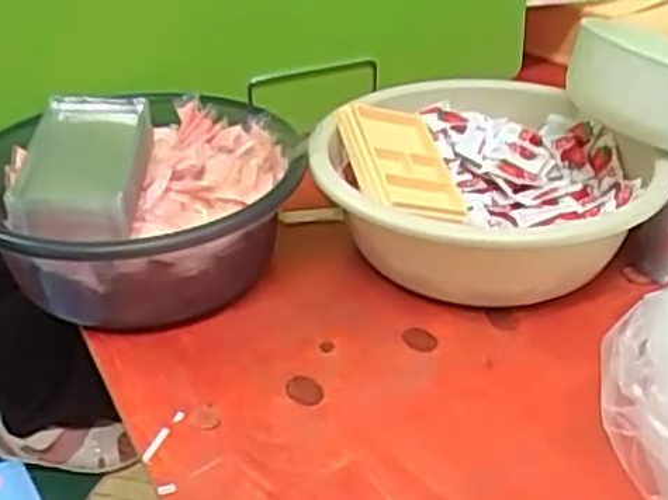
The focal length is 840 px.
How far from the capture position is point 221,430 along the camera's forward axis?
545 millimetres

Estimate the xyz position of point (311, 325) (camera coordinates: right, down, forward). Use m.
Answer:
(-0.017, 0.058, 0.642)

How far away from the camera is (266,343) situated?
2.071 ft

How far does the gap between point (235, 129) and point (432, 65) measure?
0.979 feet

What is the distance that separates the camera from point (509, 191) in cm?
71.3

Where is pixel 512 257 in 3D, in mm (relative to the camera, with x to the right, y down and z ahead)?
(126, 5, 585)

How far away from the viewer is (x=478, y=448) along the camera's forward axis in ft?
1.737

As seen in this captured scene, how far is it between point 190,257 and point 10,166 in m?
0.215

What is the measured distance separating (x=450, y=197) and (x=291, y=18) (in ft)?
0.633

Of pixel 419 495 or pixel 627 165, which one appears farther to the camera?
pixel 627 165

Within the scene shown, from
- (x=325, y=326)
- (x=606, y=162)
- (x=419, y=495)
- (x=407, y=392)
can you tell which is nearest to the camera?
(x=419, y=495)

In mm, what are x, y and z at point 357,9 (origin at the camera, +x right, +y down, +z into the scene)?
(20, -197, 682)

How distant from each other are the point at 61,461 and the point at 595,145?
1022 mm

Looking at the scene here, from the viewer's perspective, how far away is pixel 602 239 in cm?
59.0

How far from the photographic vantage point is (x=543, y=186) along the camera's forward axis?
720 mm

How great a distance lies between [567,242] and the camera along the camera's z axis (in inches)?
22.95

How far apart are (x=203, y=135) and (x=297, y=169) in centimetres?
13.5

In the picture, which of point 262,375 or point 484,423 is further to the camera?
point 262,375

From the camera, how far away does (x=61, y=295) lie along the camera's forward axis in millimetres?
608

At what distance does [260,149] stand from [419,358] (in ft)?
0.753

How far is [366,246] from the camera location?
0.641 metres

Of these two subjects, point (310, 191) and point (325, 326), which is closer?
point (325, 326)

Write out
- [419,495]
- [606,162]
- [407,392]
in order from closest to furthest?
[419,495], [407,392], [606,162]
